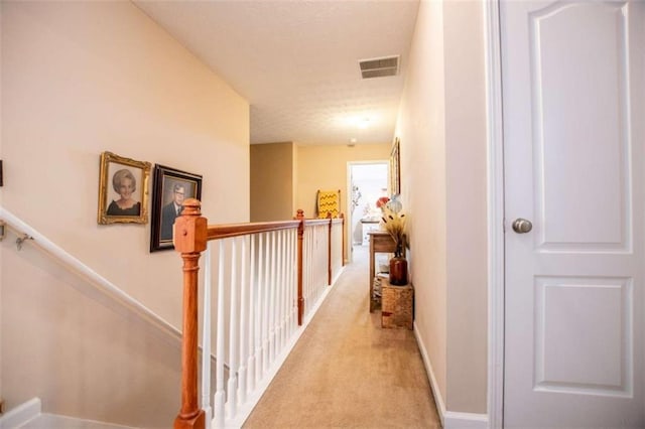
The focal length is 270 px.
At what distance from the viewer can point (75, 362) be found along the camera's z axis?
1681mm

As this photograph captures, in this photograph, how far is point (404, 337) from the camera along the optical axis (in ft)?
7.45

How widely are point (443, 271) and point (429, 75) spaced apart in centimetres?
120

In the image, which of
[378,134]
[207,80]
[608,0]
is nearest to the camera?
[608,0]

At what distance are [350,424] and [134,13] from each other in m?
3.14

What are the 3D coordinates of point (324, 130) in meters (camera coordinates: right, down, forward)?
(0.03, -1.59, 5.12)

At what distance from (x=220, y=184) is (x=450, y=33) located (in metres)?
2.73

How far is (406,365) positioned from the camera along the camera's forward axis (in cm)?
185

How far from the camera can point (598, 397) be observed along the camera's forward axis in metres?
1.17

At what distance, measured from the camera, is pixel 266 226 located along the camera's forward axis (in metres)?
1.72

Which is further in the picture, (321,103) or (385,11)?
(321,103)

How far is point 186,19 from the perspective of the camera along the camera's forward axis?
224 cm

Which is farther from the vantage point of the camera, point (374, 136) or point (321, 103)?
point (374, 136)

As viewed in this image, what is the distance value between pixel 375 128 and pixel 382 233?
2.69 metres

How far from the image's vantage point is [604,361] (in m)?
1.16

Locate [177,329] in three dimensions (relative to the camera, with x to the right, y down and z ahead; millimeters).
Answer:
(-1260, 1006, 2357)

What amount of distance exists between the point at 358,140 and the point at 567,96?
4732mm

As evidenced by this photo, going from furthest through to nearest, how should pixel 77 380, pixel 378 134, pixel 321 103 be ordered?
1. pixel 378 134
2. pixel 321 103
3. pixel 77 380

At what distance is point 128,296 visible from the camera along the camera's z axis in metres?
1.82

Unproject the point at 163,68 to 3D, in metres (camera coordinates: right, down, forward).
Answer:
(-1.39, -1.28, 2.38)

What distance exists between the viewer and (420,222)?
6.79 ft

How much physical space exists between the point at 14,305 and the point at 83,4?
6.09ft

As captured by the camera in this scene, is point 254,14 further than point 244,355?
Yes
